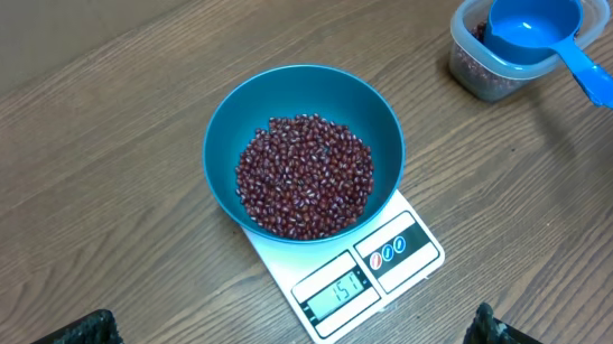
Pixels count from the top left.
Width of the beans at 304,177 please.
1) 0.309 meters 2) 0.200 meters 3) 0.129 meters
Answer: 3
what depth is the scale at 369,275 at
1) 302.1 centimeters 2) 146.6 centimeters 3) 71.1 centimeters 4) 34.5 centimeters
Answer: 4
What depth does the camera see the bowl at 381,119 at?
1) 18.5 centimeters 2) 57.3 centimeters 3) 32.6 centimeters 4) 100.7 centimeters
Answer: 3
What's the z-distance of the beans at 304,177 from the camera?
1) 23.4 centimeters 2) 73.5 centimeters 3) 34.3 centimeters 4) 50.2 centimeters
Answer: 3
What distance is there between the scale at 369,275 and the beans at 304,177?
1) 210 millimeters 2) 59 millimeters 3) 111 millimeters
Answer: 3
